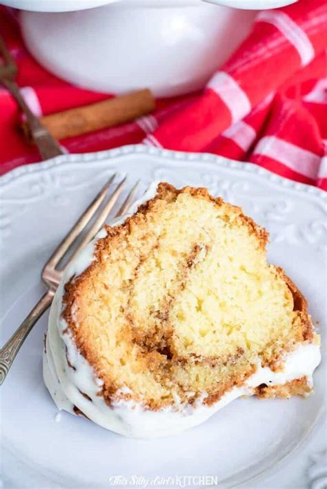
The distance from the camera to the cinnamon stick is 57 centimetres.
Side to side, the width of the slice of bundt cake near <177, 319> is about 8 centimetres.
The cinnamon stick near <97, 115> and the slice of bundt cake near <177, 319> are 19 centimetres apart.
